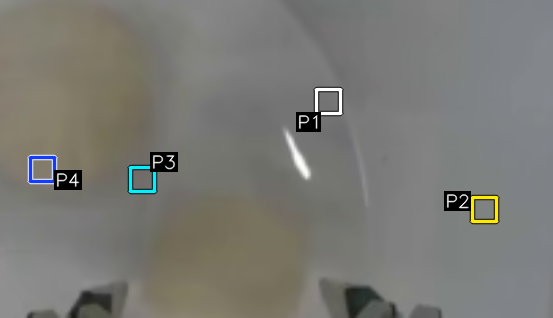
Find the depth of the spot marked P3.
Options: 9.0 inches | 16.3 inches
9.0 inches
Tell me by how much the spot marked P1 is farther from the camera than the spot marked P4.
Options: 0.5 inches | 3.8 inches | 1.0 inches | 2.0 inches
2.0 inches
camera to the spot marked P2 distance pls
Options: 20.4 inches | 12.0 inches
12.0 inches
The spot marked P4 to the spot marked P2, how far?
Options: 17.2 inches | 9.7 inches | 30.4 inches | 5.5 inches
9.7 inches
